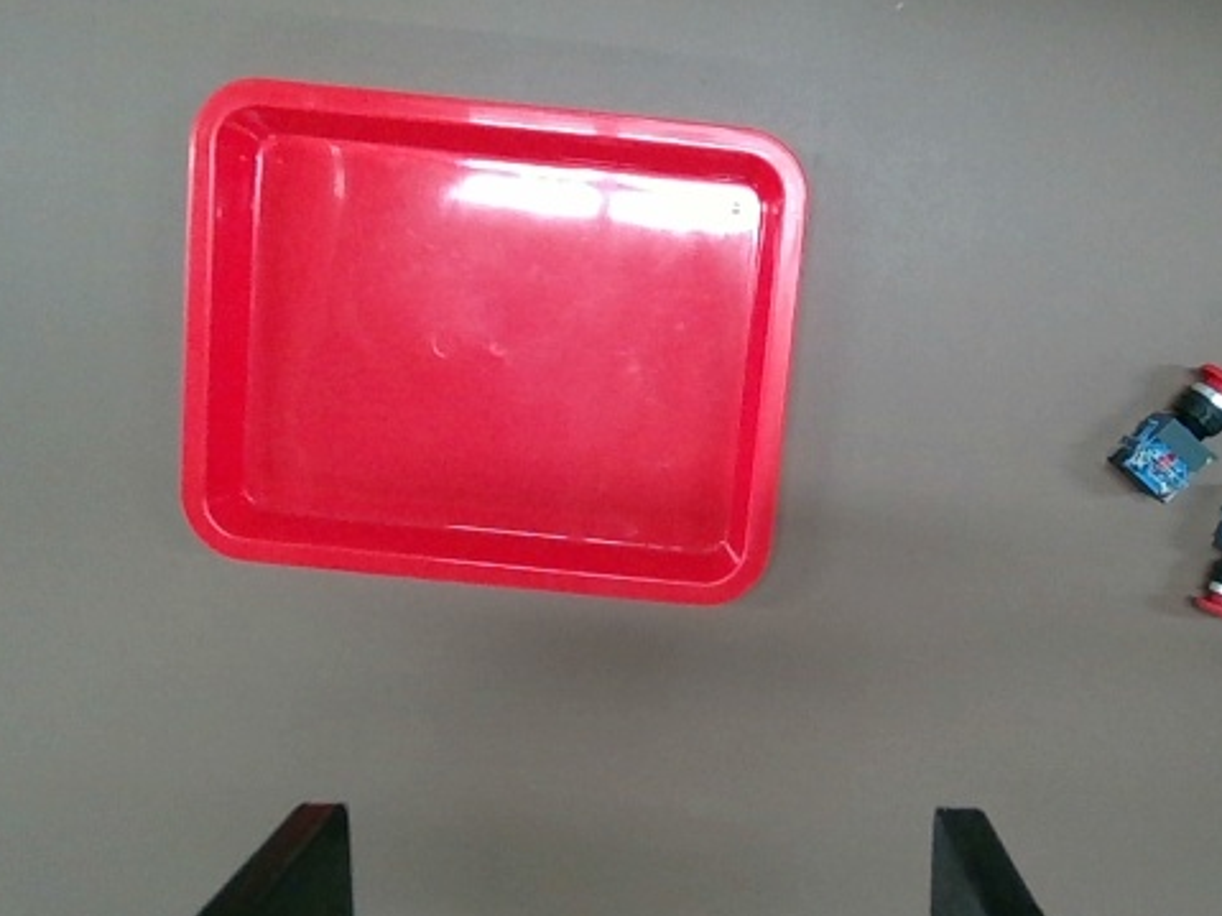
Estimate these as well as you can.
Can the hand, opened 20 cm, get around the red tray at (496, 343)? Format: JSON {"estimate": false}
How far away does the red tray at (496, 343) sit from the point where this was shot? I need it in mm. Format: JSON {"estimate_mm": 570}
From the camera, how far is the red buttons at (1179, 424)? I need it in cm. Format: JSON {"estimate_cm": 55.4}
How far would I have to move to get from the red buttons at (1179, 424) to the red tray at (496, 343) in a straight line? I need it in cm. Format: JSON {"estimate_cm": 39.1}
